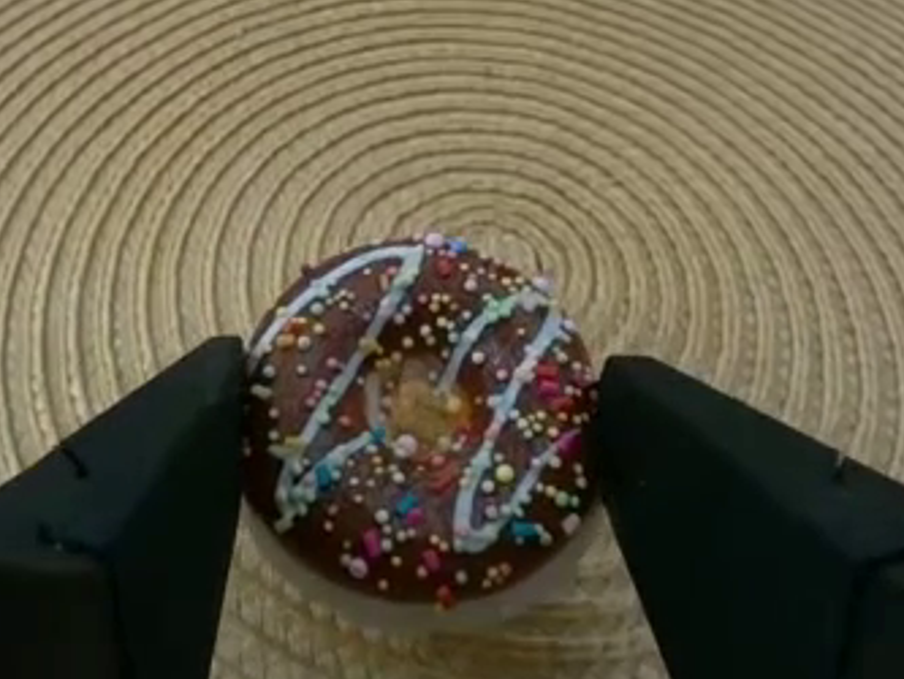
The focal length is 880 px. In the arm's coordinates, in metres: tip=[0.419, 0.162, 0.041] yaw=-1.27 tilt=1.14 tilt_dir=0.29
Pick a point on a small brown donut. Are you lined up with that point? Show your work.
Small brown donut: at (422, 414)
Where the gripper would land, going straight down: (430, 381)
Error right in the image ≈ -0.001 m
Error up in the image ≈ -0.006 m
Image right, in the arm's axes = (cos(yaw), sin(yaw)) = (cos(-1.27), sin(-1.27)) = (0.296, -0.955)
Image up, in the arm's axes = (-sin(yaw), cos(yaw)) = (0.955, 0.296)
Move = error right × image right + error up × image up = -0.001 × (0.296, -0.955) + (-0.006) × (0.955, 0.296) = (-0.006, -0.001) m
New position = tip + move = (0.419, 0.162) + (-0.006, -0.001) = (0.413, 0.161) m
Length of the move = √((-0.006)² + (-0.001)²) = 0.006 m
Lined up (within 0.02 m)? 0.006 < 0.02, so yes
